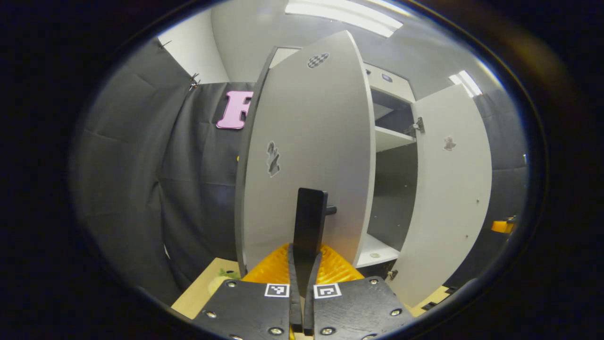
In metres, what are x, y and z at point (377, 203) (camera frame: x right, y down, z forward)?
(0.282, 0.127, 0.495)

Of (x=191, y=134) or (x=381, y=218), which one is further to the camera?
(x=191, y=134)

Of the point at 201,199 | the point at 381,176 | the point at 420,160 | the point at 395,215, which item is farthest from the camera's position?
the point at 201,199

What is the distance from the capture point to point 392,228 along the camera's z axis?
38.9 cm

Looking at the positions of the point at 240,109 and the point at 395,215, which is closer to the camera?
the point at 395,215

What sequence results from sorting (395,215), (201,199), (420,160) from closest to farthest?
1. (420,160)
2. (395,215)
3. (201,199)

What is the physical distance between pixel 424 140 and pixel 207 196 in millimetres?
870

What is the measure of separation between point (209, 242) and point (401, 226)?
0.840 m

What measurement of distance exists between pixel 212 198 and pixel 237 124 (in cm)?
43.5

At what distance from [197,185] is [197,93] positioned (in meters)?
0.646

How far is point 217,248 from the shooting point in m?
0.601

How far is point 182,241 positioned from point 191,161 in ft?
1.640

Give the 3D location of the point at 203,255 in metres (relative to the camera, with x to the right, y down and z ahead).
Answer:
(-0.532, 0.513, 0.574)

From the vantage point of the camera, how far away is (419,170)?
0.315m

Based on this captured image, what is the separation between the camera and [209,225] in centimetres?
60.5

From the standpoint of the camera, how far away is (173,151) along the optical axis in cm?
58.3

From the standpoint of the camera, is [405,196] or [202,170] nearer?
[405,196]

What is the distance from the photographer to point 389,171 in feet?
1.473

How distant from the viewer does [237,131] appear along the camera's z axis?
0.688 m

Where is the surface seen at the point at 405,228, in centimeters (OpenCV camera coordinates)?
(30.1, 18.2, 33.2)

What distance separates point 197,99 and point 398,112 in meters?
1.021

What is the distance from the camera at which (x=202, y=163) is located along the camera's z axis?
0.628 meters

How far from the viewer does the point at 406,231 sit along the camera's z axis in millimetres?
324
